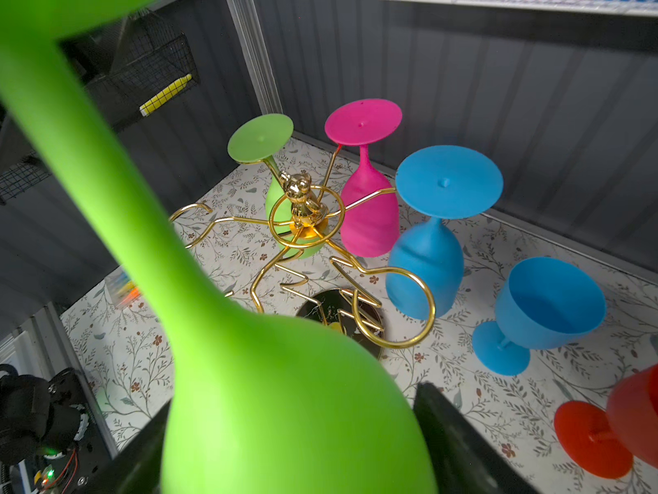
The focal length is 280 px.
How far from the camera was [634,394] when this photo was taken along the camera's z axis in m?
0.263

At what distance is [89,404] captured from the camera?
18.14 inches

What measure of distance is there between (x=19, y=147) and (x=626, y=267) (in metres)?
0.727

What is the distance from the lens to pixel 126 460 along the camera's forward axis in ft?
0.198

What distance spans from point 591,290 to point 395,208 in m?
0.212

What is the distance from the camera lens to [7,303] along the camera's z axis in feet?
1.770

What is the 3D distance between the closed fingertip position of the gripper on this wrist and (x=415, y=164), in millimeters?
199

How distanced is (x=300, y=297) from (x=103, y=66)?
42.0 cm

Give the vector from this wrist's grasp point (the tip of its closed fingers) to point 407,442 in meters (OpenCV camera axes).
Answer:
(0.024, -0.010, -0.034)

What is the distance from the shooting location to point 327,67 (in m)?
0.629

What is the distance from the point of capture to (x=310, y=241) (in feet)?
0.762

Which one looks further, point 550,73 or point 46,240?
point 46,240

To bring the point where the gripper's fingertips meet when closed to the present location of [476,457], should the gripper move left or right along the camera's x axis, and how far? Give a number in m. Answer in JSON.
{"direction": "right", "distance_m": 0.040}

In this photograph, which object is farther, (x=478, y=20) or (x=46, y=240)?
(x=46, y=240)

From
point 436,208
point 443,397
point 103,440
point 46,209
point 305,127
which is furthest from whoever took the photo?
point 305,127

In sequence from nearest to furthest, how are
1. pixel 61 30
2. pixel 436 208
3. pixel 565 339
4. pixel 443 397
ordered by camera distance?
pixel 61 30
pixel 443 397
pixel 436 208
pixel 565 339

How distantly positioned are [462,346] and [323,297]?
0.230 meters

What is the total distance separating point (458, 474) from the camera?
69mm

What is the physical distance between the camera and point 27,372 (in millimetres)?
511

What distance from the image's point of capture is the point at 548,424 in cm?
38.1

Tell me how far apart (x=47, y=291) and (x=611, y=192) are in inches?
43.03

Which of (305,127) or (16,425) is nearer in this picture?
(16,425)

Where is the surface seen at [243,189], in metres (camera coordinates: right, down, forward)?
(-0.231, -0.142, 0.720)

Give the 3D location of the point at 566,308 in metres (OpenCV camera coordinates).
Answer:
(0.269, 0.066, 0.336)

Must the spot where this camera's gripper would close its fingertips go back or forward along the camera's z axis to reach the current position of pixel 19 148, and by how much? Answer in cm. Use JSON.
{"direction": "forward", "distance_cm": 2.2}

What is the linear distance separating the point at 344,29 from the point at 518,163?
0.404 m

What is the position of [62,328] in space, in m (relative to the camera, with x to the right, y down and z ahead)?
(-0.568, 0.163, 0.555)
